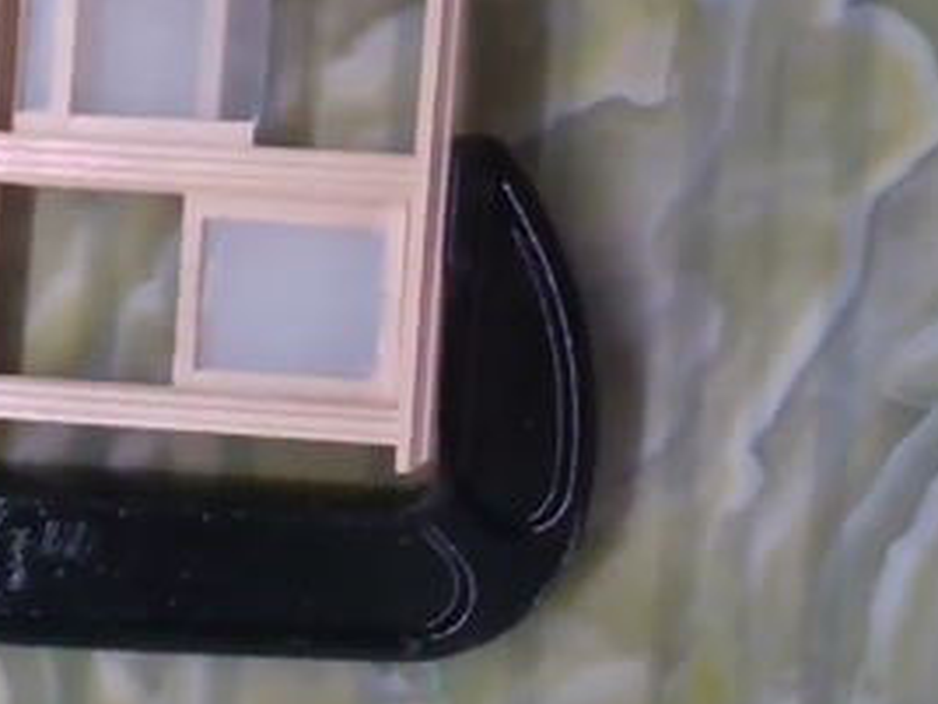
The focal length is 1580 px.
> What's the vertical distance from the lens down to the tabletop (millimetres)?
426 mm
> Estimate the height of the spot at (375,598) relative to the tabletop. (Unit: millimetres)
20 mm
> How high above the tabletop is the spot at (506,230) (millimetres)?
24 mm
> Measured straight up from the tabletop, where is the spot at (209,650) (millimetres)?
16 mm
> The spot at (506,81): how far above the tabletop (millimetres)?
0 mm
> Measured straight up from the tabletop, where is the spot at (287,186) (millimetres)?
20 mm
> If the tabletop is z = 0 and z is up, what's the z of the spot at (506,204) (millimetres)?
24 mm
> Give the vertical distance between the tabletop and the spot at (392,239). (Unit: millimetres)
19 mm
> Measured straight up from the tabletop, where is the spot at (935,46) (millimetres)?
0 mm
